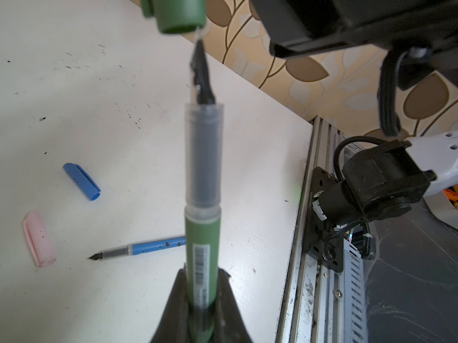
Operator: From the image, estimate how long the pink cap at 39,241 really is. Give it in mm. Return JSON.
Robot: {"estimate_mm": 58}
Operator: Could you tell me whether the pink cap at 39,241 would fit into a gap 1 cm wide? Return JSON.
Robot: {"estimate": false}
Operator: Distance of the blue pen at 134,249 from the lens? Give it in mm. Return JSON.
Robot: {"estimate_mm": 227}
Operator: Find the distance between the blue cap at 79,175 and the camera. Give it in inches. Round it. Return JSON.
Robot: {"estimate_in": 10}
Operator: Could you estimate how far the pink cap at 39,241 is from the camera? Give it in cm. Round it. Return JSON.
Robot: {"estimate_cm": 20}
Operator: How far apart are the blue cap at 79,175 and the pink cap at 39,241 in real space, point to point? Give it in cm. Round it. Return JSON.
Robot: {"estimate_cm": 8}
